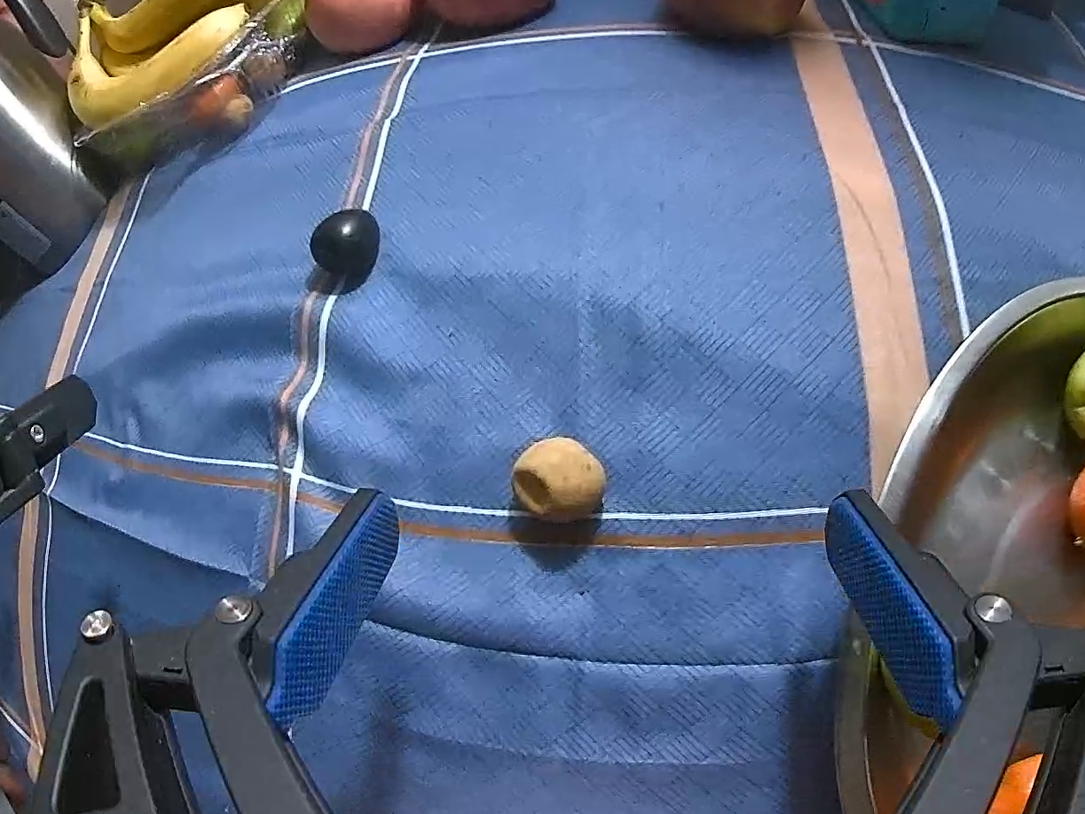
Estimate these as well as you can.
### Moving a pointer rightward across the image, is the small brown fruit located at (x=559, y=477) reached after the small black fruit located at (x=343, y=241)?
yes

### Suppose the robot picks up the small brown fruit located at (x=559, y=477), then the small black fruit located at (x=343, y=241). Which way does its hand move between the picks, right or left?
left

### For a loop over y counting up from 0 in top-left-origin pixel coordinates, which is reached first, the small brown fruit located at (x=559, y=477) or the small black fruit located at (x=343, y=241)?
the small black fruit

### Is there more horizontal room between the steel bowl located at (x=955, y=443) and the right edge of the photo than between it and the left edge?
no

